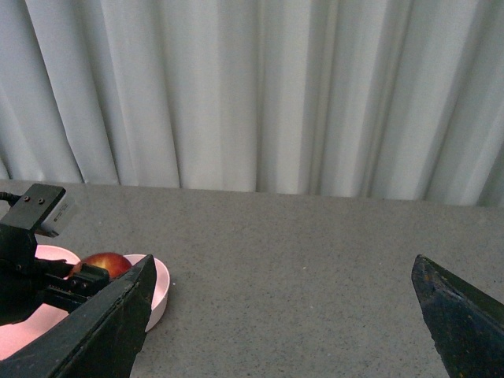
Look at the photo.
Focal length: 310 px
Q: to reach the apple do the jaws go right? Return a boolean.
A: false
